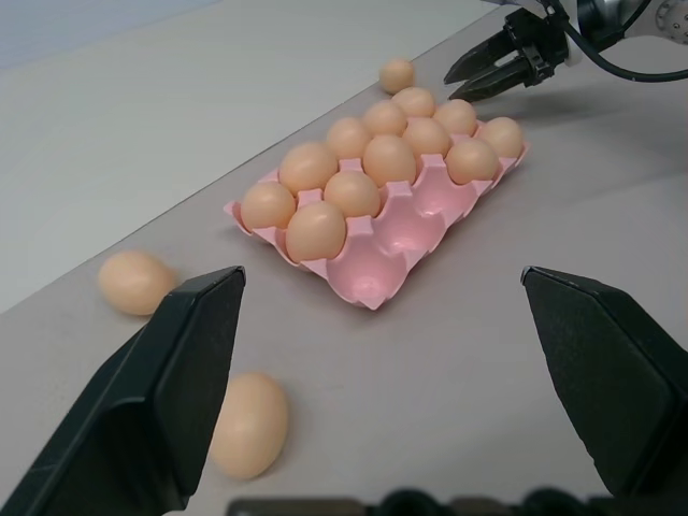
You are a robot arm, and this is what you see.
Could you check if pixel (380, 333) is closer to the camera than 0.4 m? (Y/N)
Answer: Y
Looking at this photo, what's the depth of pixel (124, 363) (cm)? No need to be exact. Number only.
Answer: 6
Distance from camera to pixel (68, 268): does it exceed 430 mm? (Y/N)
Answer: N
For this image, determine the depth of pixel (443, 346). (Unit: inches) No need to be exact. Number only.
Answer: 10
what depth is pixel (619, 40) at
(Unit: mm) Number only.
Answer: 359
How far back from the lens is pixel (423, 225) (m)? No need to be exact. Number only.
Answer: 0.29
